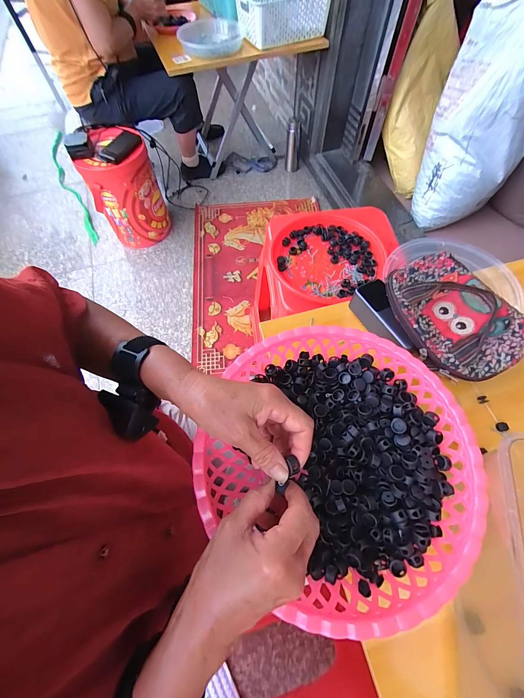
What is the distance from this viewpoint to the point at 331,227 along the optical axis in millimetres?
631

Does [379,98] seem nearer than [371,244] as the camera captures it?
No

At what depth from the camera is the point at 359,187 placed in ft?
4.494

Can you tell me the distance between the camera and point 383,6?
102.2 centimetres

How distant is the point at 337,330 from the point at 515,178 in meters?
1.370

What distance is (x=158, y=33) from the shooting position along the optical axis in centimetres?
102.9

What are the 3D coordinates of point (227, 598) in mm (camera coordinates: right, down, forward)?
(-24, 175, 201)

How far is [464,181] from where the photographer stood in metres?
1.123

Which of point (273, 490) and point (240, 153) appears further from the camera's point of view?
point (240, 153)

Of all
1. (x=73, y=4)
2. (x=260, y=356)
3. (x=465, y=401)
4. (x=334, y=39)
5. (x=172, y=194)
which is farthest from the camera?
(x=172, y=194)

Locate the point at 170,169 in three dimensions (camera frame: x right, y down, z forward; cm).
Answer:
(-45.4, -89.0, 141.6)

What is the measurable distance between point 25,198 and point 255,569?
1.879 metres

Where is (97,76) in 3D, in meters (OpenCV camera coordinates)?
(-0.552, -0.914, 0.958)

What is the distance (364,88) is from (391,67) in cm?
11.8

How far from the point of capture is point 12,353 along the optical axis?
0.652 feet

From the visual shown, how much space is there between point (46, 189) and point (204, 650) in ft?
6.096

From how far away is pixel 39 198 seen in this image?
139.4 centimetres

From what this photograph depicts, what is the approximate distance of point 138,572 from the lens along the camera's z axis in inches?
10.12

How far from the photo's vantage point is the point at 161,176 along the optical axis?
1477 millimetres

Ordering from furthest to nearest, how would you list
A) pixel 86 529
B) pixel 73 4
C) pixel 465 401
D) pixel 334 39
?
pixel 334 39
pixel 73 4
pixel 465 401
pixel 86 529

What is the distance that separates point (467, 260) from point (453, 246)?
3.8cm

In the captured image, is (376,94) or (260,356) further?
(376,94)

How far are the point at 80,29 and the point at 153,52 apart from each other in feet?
0.964
